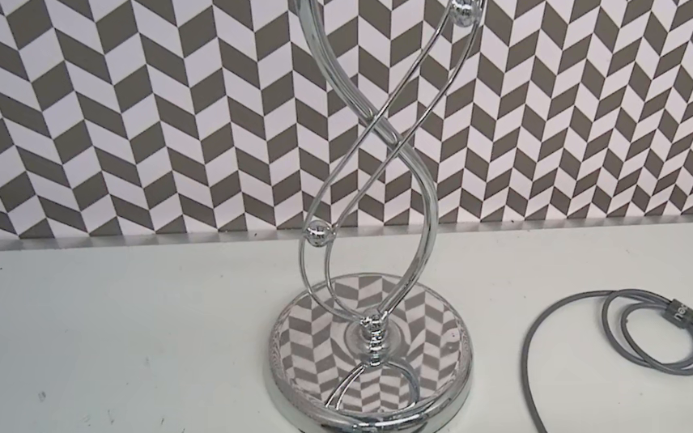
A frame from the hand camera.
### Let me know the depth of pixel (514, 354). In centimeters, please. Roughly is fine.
41 centimeters.

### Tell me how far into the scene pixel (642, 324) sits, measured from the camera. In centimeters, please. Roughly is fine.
43 centimeters.

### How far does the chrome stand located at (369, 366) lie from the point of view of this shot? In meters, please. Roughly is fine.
0.37 meters.

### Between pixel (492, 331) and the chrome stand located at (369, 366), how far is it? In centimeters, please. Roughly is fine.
12 centimeters.

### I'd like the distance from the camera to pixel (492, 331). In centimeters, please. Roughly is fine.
43 centimeters.

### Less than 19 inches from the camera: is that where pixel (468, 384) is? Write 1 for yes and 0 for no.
1

